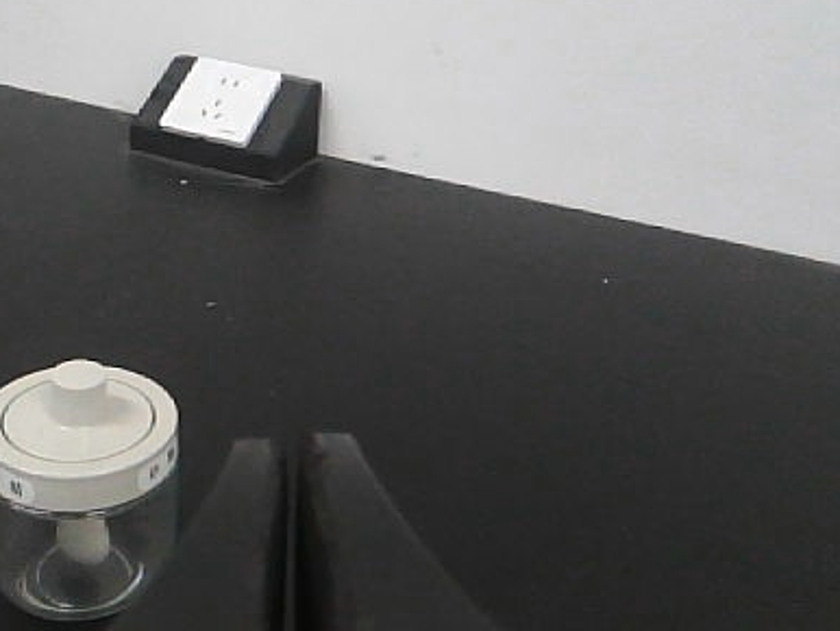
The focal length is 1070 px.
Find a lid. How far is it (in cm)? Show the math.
Location: (77, 436)
Opposite edges: (77, 360), (77, 510)
Span in the image = 510 - 360 = 150 px
Real span ≈ 6.1 cm
Depth = focal length * real span / span in the image = 1070 * 6.1 / 150 = 43.5 cm
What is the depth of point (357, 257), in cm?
77.4
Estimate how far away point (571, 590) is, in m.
0.48
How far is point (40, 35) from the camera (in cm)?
105.6
